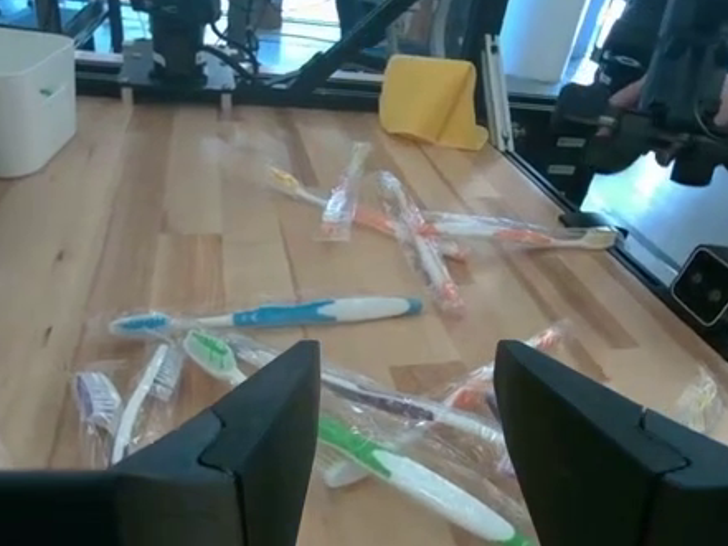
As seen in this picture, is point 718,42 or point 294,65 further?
point 294,65

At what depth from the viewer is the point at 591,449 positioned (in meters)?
0.071

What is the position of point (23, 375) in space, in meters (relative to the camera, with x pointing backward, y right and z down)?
(-0.260, -0.166, 0.050)

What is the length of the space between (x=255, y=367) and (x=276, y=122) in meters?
0.395

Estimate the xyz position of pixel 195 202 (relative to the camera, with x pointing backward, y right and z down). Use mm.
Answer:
(-426, -134, -57)

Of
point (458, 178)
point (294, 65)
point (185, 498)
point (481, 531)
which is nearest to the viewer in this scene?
point (185, 498)

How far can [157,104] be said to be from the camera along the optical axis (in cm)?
59.2

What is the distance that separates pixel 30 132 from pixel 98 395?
0.904 feet

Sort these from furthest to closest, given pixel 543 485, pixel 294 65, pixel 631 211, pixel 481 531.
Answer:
1. pixel 631 211
2. pixel 294 65
3. pixel 481 531
4. pixel 543 485

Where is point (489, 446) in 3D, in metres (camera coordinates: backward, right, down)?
(-0.250, 0.059, 0.081)

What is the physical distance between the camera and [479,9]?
24.92 inches

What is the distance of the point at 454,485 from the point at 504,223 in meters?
0.250

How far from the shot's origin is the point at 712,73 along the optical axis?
38.4 cm

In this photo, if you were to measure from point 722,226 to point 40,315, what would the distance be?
10.129ft

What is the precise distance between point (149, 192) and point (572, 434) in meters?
0.419

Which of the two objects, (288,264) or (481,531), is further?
(288,264)

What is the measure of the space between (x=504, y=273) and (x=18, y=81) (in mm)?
383

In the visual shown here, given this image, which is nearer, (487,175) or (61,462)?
(61,462)

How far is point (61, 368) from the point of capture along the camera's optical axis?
0.878 feet

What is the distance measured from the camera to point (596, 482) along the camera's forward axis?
7.0 centimetres

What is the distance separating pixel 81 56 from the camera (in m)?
0.664

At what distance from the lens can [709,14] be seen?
371mm

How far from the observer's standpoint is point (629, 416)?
2.85 inches
